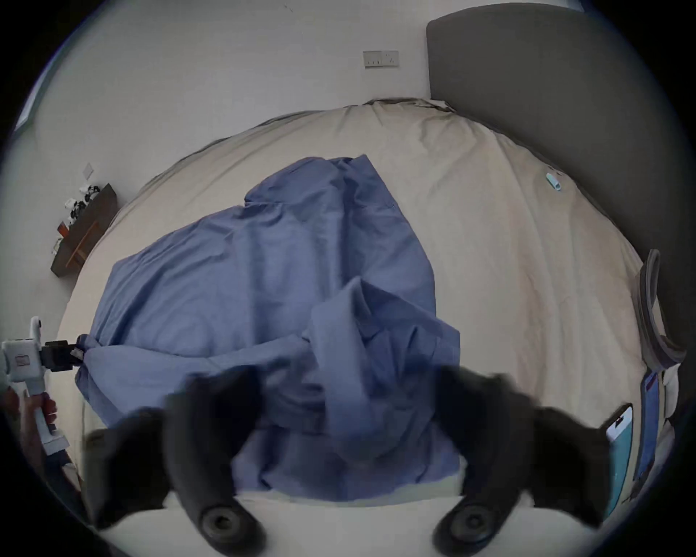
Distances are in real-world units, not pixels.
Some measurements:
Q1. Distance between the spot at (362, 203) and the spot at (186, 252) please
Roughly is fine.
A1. 262mm

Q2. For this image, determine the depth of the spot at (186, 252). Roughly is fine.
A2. 246mm

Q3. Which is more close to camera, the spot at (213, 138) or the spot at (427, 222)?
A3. the spot at (427, 222)

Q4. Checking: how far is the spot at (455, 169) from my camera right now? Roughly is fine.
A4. 279mm

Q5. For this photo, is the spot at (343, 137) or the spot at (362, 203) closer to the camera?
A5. the spot at (362, 203)

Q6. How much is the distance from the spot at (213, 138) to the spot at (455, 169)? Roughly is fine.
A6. 1240mm

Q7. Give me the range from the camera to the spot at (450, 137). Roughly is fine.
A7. 380mm

